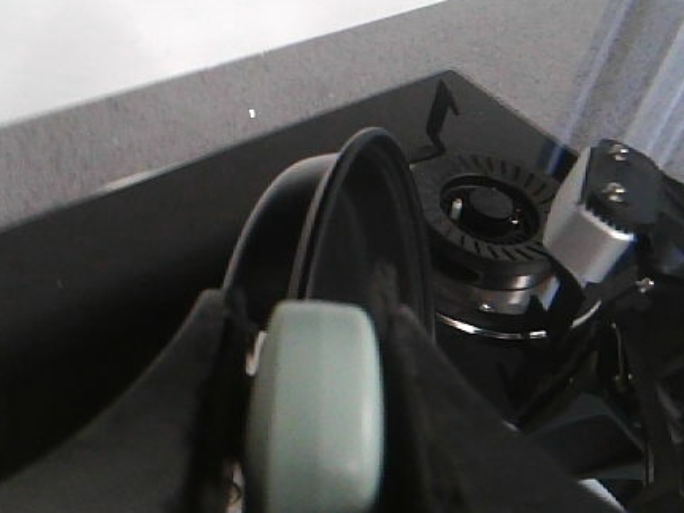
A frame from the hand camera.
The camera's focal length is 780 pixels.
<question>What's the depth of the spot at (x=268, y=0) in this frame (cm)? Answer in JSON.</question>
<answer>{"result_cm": 65.2}</answer>
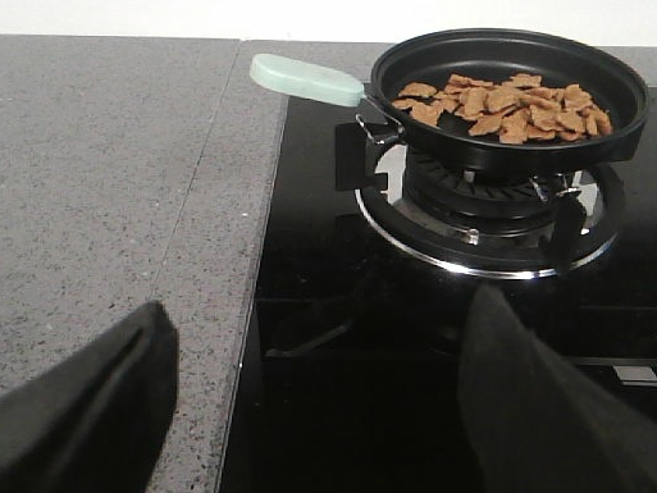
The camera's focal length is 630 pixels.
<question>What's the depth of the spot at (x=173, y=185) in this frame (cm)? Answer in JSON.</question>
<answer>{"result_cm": 45.4}</answer>
